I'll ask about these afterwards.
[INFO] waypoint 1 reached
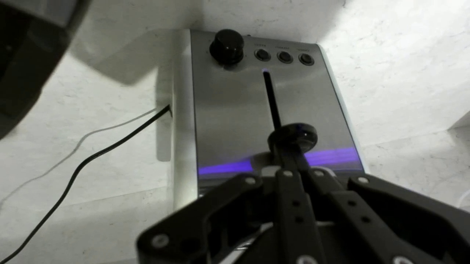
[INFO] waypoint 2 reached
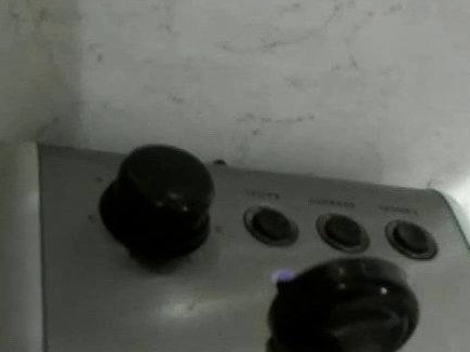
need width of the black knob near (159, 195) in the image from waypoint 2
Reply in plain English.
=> Probably around 2.8 cm.
